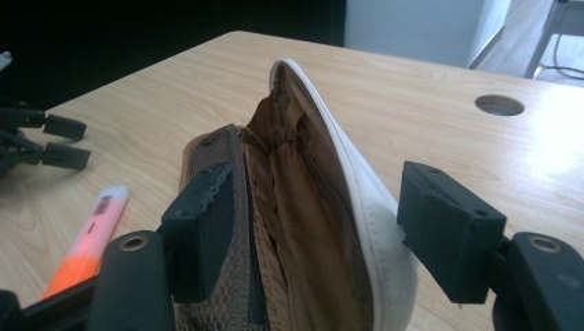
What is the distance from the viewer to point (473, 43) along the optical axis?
1.568 m

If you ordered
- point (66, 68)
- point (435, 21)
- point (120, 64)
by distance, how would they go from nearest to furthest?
point (66, 68) → point (120, 64) → point (435, 21)

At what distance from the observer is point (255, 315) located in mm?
147

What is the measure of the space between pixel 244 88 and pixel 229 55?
0.156 meters

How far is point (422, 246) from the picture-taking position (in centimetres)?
8.6

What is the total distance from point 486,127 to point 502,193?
0.335 feet

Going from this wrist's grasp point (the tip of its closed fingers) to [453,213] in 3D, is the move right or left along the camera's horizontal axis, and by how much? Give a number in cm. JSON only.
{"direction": "right", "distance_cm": 3.1}

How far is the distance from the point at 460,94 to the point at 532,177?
154 millimetres

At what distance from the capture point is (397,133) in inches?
12.92

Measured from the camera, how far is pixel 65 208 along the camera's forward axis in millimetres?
290

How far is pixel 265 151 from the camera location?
0.965ft

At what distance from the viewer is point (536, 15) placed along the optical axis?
2269 millimetres

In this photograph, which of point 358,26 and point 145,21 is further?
point 358,26

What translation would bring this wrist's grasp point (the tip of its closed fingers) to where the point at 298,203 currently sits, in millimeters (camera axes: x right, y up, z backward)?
(-3, -25, -136)

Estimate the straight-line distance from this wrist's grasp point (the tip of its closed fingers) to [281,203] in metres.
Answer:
0.144

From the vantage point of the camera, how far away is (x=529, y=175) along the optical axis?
0.261 meters

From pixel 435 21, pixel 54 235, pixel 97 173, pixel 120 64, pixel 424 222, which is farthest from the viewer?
pixel 435 21

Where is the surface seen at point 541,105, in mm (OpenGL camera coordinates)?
(288, 69, -342)

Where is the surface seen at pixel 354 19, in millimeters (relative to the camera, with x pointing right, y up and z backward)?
(379, 871, -1792)

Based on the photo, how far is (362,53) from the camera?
513 mm

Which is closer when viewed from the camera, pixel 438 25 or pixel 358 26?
pixel 438 25

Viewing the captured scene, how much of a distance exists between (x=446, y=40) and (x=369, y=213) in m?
1.863

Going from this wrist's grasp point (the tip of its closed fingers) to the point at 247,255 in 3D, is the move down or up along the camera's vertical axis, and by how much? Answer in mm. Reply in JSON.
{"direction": "down", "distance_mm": 44}

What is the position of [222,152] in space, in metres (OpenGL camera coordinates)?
(-0.056, 0.010, -0.243)

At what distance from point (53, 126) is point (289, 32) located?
1.163 metres

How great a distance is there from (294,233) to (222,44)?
519 millimetres

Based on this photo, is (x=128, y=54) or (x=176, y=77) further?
(x=128, y=54)
